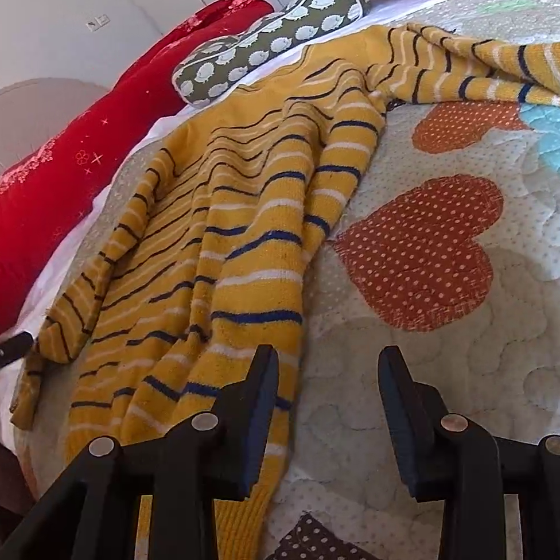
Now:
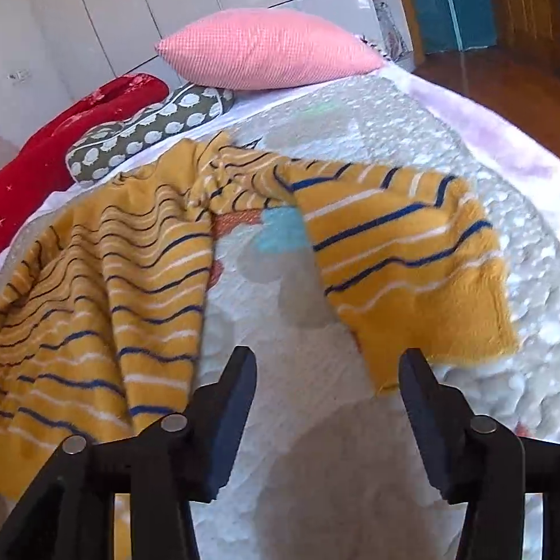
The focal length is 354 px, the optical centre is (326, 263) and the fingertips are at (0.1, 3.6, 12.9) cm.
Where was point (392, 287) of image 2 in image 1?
out of view
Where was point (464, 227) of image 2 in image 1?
out of view
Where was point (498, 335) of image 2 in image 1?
out of view
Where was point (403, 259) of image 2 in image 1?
out of view
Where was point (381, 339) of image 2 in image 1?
out of view
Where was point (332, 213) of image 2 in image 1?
out of view
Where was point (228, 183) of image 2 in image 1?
[448, 67]
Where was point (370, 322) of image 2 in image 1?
out of view
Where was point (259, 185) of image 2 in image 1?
[509, 70]
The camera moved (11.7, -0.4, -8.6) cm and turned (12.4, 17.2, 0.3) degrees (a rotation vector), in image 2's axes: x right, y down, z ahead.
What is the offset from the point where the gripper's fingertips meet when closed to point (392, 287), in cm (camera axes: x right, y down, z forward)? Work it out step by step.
Same point in image 1: out of view, so can't triangulate
Depth ≈ 19.2 cm
Right of the camera = (x − centre x) × depth ÷ focal length = (392 − 326) × 19.2 ÷ 354 = 3.6 cm
Down from the camera = (y − centre y) × depth ÷ focal length = (287 − 263) × 19.2 ÷ 354 = 1.3 cm
From the fingertips = (right, down, depth) − fingertips = (3.6, 1.3, 19.2) − (0.1, 3.6, 12.9) = (3.5, -2.3, 6.3) cm
If I closed now, would that point be between the fingertips? no
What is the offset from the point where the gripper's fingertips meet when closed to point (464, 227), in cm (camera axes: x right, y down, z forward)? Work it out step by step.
Same point in image 1: out of view, so can't triangulate
Depth ≈ 19.7 cm
Right of the camera ≈ 8.2 cm
Down from the camera ≈ -2.1 cm
From the fingertips = (right, down, depth) − fingertips = (8.2, -2.1, 19.7) − (0.1, 3.6, 12.9) = (8.1, -5.7, 6.8) cm
If I closed now, would that point be between the fingertips? no
